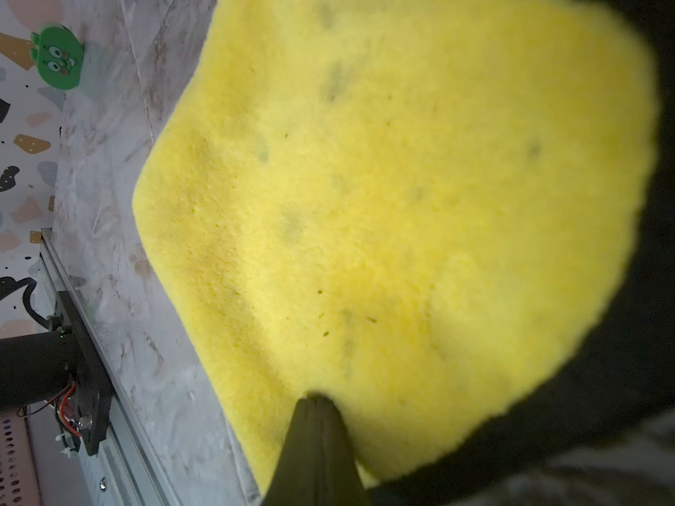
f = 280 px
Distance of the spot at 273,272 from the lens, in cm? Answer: 9.1 cm
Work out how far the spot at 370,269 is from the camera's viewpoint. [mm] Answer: 78 mm
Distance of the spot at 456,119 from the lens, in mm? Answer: 64 mm
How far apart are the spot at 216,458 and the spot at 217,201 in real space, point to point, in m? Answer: 0.125 m
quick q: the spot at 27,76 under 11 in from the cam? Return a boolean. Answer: false
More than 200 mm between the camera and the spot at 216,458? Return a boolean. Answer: false
